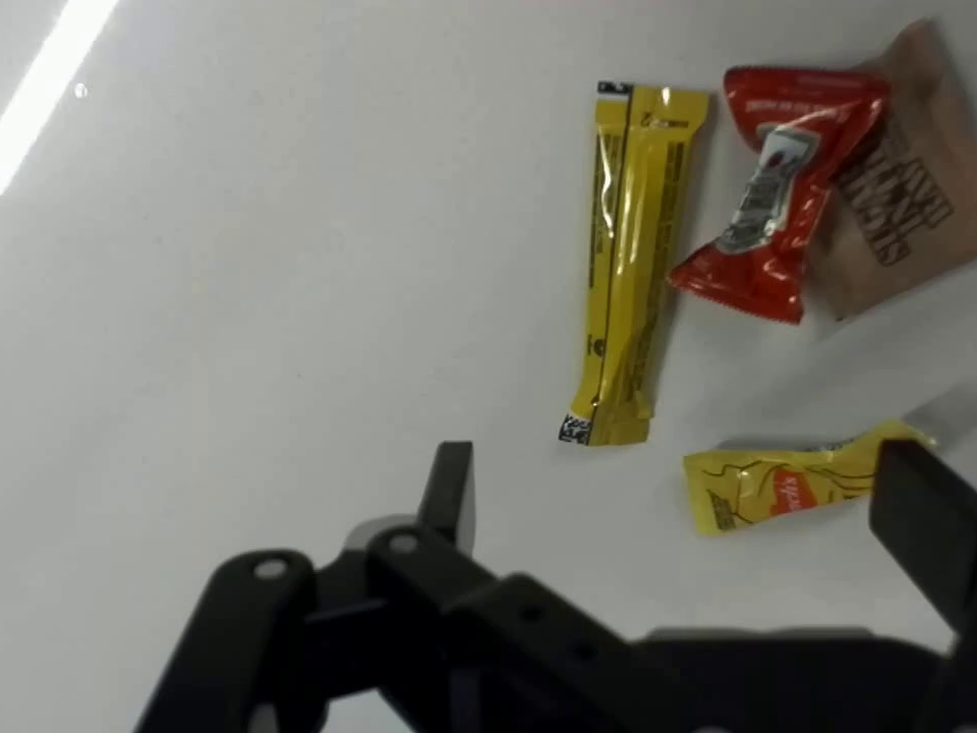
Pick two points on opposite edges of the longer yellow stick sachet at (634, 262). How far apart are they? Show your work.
Real span ≈ 11.0 cm
Edges: (614, 445), (654, 85)
Span in the image = sqrt((654 - 614)^2 + (445 - 85)^2) = 362 px
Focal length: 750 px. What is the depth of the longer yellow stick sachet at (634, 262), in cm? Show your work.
Distance = focal length * real span / span in the image = 750 * 11.0 / 362 = 22.8 cm
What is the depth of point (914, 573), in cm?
14.4
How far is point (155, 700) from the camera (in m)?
0.085
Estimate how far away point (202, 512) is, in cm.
29.4
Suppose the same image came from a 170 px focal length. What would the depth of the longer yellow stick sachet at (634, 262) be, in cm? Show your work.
Distance = focal length * real span / span in the image = 170 * 11.0 / 362 = 5.2 cm
